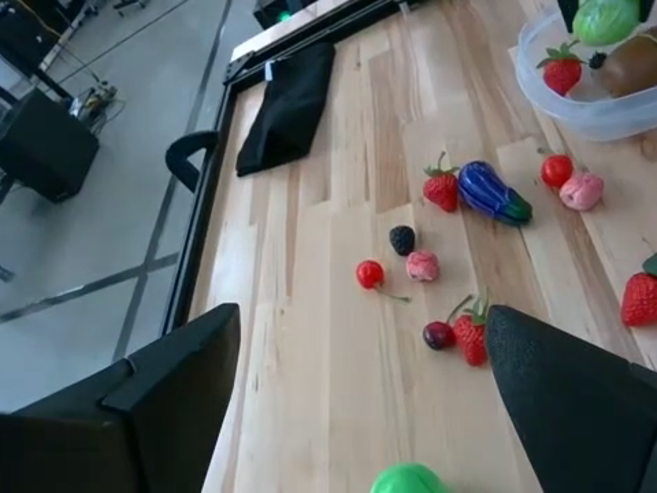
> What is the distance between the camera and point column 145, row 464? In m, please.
0.061 meters
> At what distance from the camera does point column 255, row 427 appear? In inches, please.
15.1 inches
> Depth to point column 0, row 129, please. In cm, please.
300.4 centimeters
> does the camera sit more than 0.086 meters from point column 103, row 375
no
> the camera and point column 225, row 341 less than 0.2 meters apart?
yes
